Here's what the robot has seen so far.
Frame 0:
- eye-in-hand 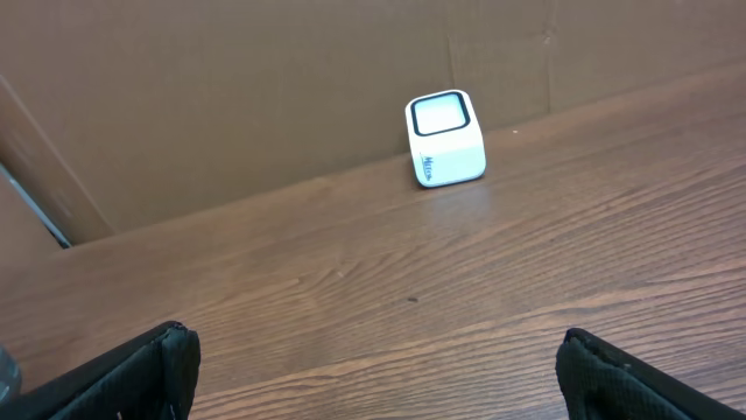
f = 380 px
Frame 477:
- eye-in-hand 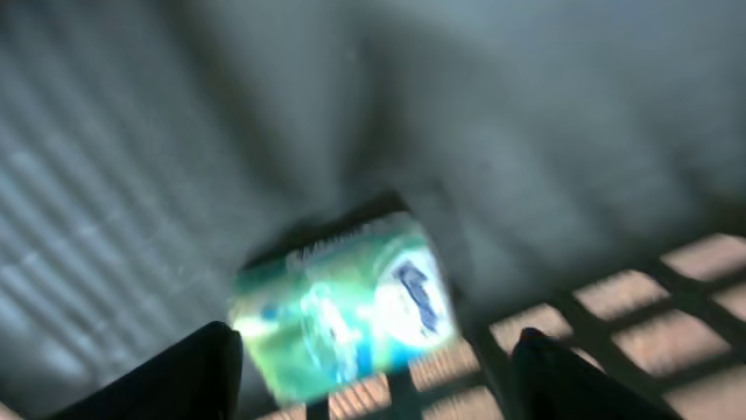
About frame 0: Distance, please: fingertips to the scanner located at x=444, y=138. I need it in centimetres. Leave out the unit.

40.8

